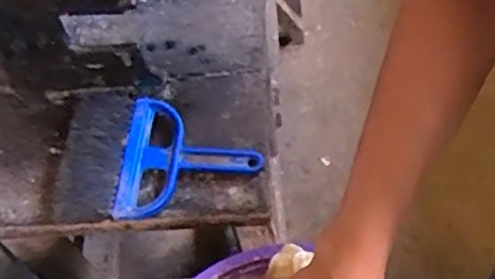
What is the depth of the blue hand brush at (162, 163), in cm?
66.8
